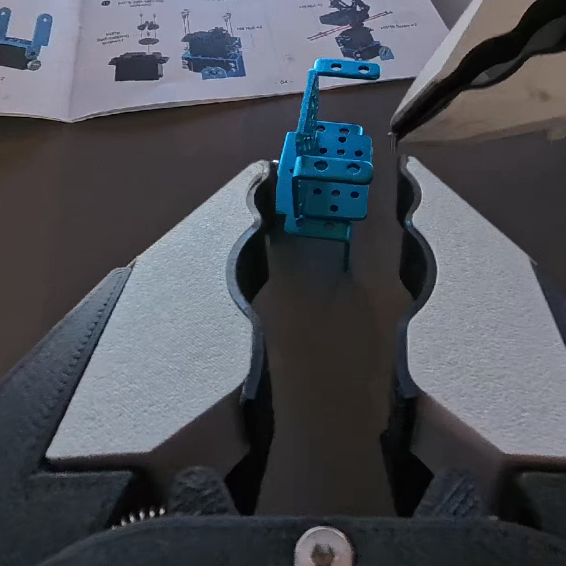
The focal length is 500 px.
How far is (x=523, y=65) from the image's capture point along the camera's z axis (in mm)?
142

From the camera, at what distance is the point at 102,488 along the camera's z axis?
67 millimetres

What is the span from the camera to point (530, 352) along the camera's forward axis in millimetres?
75

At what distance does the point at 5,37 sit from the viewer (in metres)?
0.261

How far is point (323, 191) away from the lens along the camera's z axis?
17.1 centimetres

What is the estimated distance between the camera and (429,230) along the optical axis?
0.100 m

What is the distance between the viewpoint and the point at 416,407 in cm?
7.2
